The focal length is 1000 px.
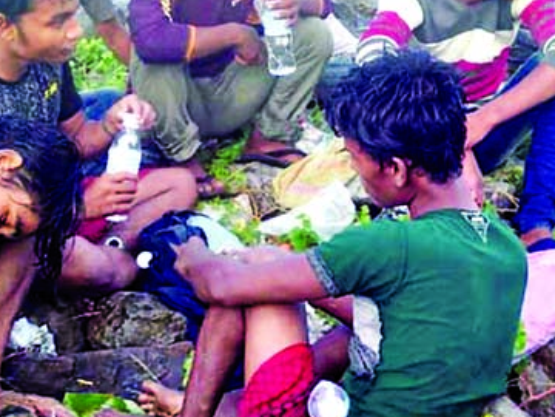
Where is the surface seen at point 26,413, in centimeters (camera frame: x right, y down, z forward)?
(-74, 60, 308)

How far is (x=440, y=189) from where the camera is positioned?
271 centimetres

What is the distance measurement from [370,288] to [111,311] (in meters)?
1.55

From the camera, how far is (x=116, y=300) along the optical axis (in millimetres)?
3813

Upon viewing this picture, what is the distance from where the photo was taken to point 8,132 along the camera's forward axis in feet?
9.10

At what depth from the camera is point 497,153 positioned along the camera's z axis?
14.3 ft

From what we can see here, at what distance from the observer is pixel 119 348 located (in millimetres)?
3710

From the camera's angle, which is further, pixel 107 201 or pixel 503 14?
pixel 503 14

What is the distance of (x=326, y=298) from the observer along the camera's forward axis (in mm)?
2746

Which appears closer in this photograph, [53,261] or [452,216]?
[452,216]

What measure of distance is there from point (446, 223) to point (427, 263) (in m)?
0.14

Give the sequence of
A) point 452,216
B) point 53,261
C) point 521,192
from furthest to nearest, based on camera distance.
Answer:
point 521,192 → point 53,261 → point 452,216

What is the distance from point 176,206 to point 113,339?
740mm

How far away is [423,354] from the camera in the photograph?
2492 millimetres

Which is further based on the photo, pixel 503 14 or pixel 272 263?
pixel 503 14

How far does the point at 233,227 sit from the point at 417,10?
3.97 feet

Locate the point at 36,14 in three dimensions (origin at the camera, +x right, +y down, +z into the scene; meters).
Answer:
(-0.86, -0.69, 3.63)

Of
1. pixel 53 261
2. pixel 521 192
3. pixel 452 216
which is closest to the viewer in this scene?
pixel 452 216

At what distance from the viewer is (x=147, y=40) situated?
4.46 meters

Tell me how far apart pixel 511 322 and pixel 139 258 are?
176cm

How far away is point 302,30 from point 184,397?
7.57 ft

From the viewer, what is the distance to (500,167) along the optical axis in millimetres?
4697

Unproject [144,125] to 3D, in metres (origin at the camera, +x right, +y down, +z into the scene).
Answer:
(-0.52, -0.33, 3.97)
